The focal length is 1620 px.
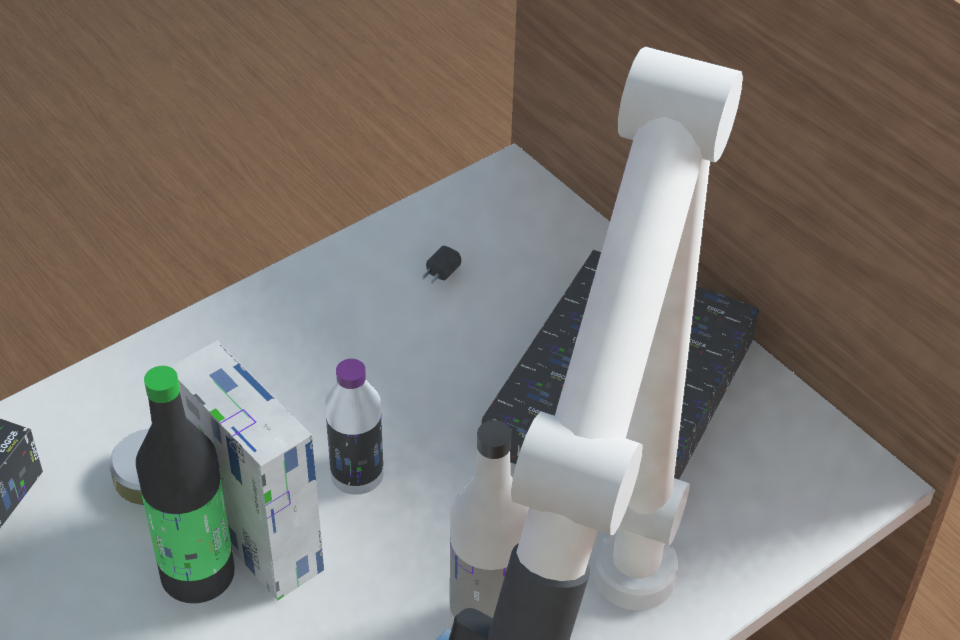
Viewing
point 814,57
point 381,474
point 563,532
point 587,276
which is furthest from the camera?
point 587,276

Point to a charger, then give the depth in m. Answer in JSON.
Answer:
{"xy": [442, 263], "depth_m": 1.948}

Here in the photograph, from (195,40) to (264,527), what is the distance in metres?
2.173

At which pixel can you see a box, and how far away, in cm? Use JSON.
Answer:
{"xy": [257, 468], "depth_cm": 149.4}

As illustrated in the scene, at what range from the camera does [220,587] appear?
1640 millimetres

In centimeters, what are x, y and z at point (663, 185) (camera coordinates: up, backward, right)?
(9.0, -108.7, 12.3)

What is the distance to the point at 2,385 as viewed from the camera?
9.318 ft

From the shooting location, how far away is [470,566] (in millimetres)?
1498

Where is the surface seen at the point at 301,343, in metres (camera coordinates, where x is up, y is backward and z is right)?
(-0.027, -1.889, -0.208)

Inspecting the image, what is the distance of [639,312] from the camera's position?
107.2 centimetres

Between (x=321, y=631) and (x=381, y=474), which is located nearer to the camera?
(x=321, y=631)

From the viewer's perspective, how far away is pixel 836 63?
158.8 centimetres

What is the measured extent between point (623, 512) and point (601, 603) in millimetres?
588

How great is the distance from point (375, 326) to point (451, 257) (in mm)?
130

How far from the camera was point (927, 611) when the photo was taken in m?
2.548

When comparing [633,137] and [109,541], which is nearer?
[633,137]

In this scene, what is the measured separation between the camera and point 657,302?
1.082m

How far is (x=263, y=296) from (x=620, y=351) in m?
0.945

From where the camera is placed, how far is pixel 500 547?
147.0 centimetres
